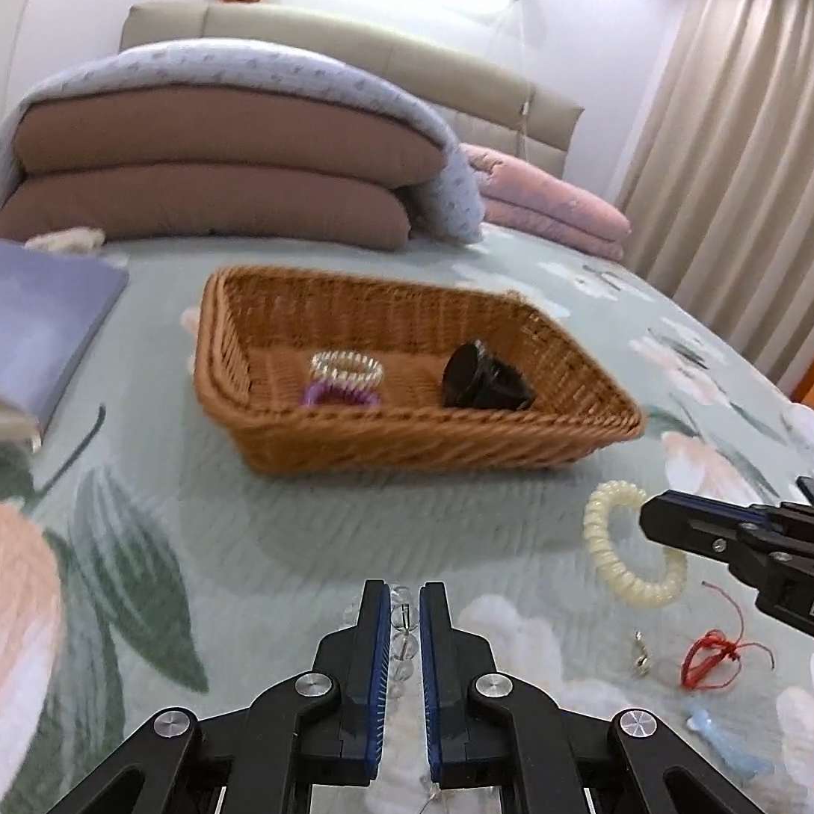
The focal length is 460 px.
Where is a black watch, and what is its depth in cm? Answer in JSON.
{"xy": [486, 377], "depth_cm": 28.3}
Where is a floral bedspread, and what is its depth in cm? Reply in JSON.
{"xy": [44, 560], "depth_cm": 16.3}
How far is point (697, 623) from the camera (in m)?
0.249
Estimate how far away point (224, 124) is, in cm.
41.9
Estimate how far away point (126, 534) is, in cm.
19.0
